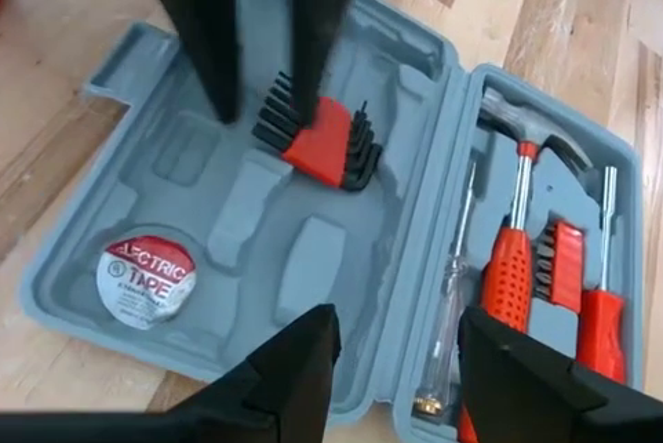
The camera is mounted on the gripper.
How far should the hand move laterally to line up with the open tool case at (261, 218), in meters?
left by 0.052 meters
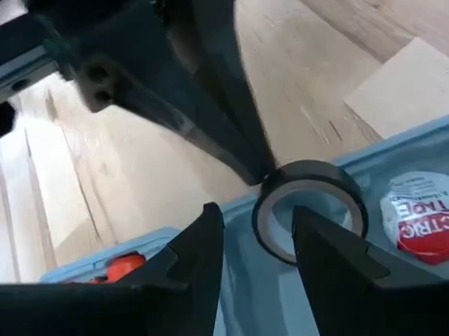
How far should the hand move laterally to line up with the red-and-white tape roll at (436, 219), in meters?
right by 0.060 meters
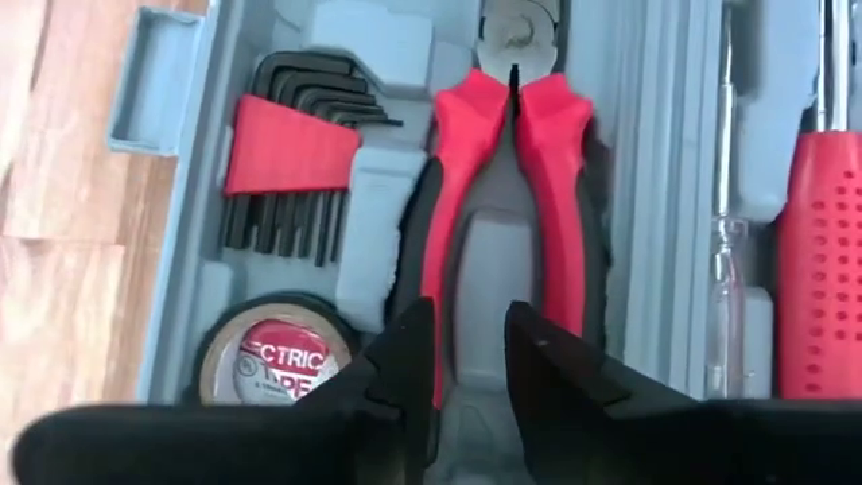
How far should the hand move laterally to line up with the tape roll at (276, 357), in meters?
left by 0.053 meters
